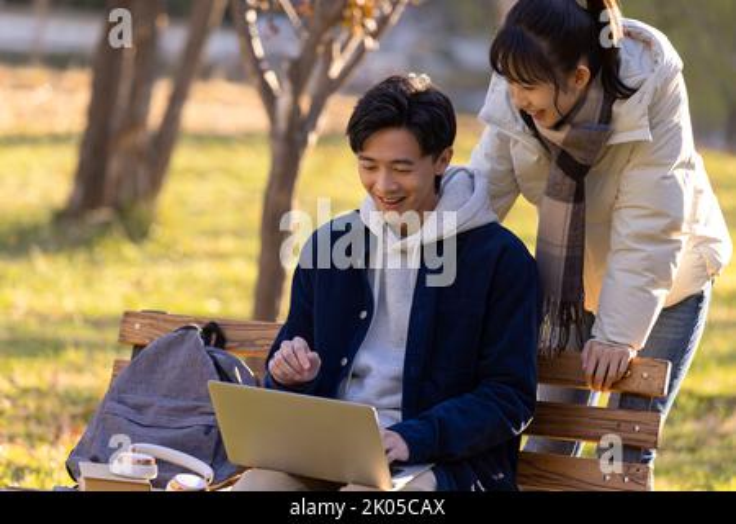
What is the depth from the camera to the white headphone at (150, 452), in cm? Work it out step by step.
Opposite edges: (112, 455), (214, 476)
True size across the view ≈ 24.0 cm
Apparent size = √((214 − 112)² + (476 − 455)²) = 104 px
Focal length ≈ 3320 px
Distance = focal length × true size ÷ apparent size = 3320 × 24.0 ÷ 104 = 766.2 cm
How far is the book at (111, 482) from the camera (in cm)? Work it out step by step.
Opposite edges: (78, 484), (151, 484)
True size across the view ≈ 16.5 cm
Apparent size = 151 − 78 = 73 px
Distance = focal length × true size ÷ apparent size = 3320 × 16.5 ÷ 73 = 750.4 cm
